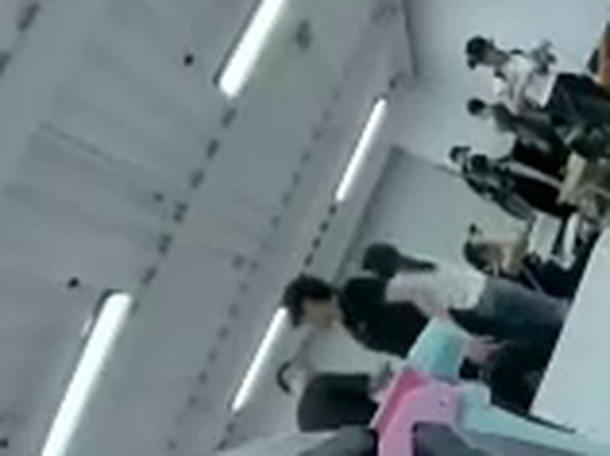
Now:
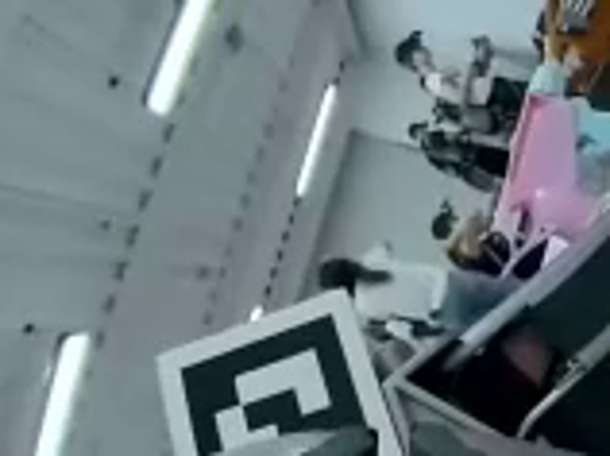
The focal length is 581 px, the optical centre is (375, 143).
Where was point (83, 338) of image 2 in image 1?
[123, 299]
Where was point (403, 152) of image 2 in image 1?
[441, 174]
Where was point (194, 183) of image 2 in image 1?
[245, 172]
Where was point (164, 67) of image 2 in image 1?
[238, 51]
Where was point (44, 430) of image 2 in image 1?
[73, 384]
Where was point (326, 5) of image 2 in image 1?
[385, 22]
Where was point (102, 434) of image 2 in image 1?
[125, 398]
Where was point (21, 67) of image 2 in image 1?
[108, 31]
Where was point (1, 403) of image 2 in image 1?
[34, 354]
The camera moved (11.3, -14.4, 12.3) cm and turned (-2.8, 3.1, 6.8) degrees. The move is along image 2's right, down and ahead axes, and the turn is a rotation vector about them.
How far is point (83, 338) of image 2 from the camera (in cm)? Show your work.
In image 1: (123, 299)
Lens distortion: too large to triangulate
Depth ≈ 257.5 cm
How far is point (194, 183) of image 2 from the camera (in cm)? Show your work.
In image 1: (245, 172)
Lens distortion: small
Corrected for the turn = (245, 172) rotated by (2.8, -3.1, -6.8) degrees = (215, 161)
Shift in y = 161 − 183 = -22 px
Pixels from centre = 161 − 143 = 18 px
Depth = (focal length × move down − pixels from centre × move ahead) ÷ shift = (581 × (-14.4) − 18 × 12.3) ÷ (-22) = (-8366.4 − 221.4) ÷ (-22) = -8587.8 ÷ (-22) = 390.4 cm
